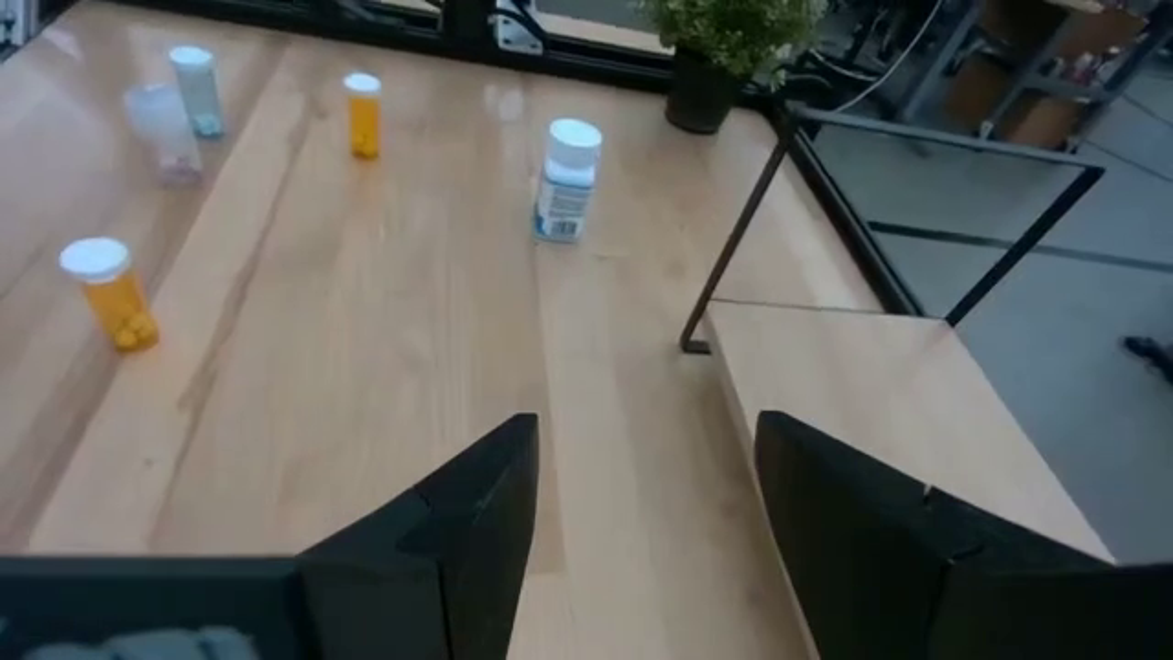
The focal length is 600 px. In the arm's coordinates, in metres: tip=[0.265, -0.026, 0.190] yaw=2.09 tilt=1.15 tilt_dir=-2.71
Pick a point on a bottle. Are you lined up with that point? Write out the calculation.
Bottle: at (576, 138)
Where the gripper would land if it went straight down: below the image
Gap right in the image ≈ 0.001 m
Gap up in the image ≈ 0.331 m
Image right, in the arm's axes = (cos(yaw), sin(yaw)) = (cos(2.09), sin(2.09)) = (-0.496, 0.868)
Image up, in the arm's axes = (-sin(yaw), cos(yaw)) = (-0.868, -0.496)
Move = gap right * image right + gap up * image up = 0.001 * (-0.496, 0.868) + 0.331 * (-0.868, -0.496) = (-0.288, -0.163) m
Target = tip + move = (0.265, -0.026) + (-0.288, -0.163) = (-0.023, -0.189) m
Distance to move = sqrt((-0.288)^2 + (-0.163)^2) = 0.331 m
Lined up (within 0.02 m)? 0.331 >= 0.02, so no
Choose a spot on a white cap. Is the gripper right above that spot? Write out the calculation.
White cap: at (96, 257)
Where the gripper would land if it went straight down: below the image
Gap right in the image ≈ -0.229 m
Gap up in the image ≈ 0.161 m
Image right, in the arm's axes = (cos(yaw), sin(yaw)) = (cos(2.09), sin(2.09)) = (-0.496, 0.868)
Image up, in the arm's axes = (-sin(yaw), cos(yaw)) = (-0.868, -0.496)
Move = gap right * image right + gap up * image up = -0.229 * (-0.496, 0.868) + 0.161 * (-0.868, -0.496) = (-0.026, -0.279) m
Target = tip + move = (0.265, -0.026) + (-0.026, -0.279) = (0.239, -0.305) m
Distance to move = sqrt((-0.026)^2 + (-0.279)^2) = 0.280 m
Lined up (within 0.02 m)? 0.280 >= 0.02, so no
